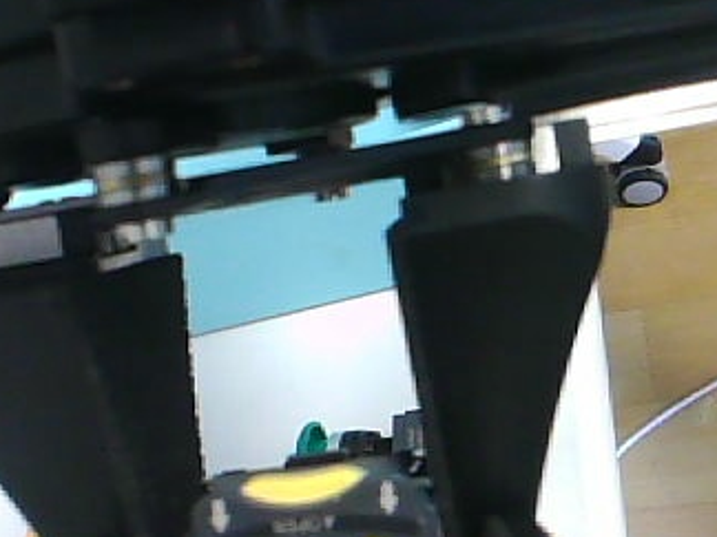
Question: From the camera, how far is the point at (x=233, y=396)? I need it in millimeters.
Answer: 480

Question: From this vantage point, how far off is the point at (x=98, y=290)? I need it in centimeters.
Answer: 11.8

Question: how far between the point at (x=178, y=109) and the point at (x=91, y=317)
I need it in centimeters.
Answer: 2.6

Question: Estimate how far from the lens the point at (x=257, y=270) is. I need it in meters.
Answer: 0.458

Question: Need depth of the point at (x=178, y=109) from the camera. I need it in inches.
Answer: 4.3

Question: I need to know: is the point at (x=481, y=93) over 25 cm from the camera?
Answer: no

